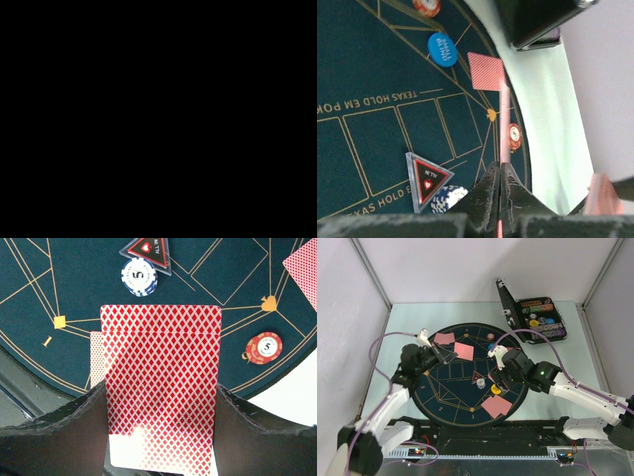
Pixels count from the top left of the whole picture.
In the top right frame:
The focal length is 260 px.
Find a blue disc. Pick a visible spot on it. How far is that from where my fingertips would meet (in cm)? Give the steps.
Where the fingertips would meet: pixel (500, 167), depth ~ 14.9 cm
Blue disc: pixel (442, 49), depth ~ 37.8 cm
Forward = object depth - fingertip depth = 37.8 - 14.9 = 22.9 cm
Right of the fingertips ~ -8.8 cm
Down from the fingertips ~ -14.5 cm
Distance = sqrt(forward**2 + right**2 + down**2) = sqrt(22.9**2 + (-8.8)**2 + (-14.5)**2) = 28.5 cm
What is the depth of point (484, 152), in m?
0.418
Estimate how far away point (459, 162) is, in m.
0.373
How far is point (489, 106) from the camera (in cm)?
44.9
